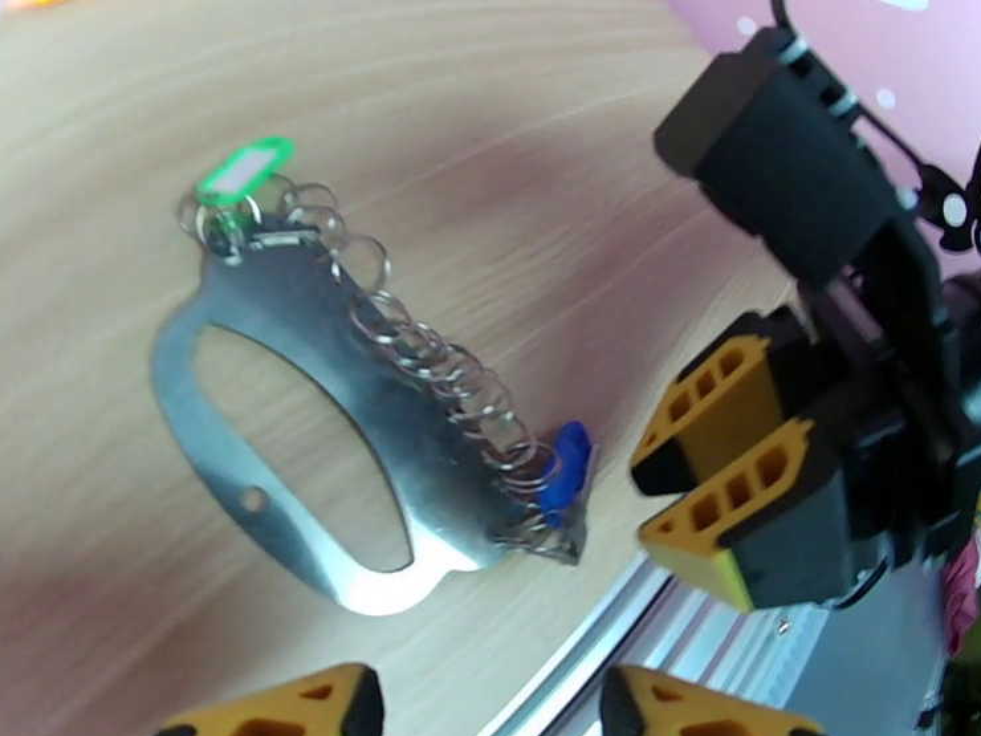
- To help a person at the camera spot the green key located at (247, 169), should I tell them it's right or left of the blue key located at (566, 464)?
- Left
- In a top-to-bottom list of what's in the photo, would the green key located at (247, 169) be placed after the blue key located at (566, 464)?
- No
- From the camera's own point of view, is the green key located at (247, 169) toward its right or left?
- Left
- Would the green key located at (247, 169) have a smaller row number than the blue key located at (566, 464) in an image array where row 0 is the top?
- Yes
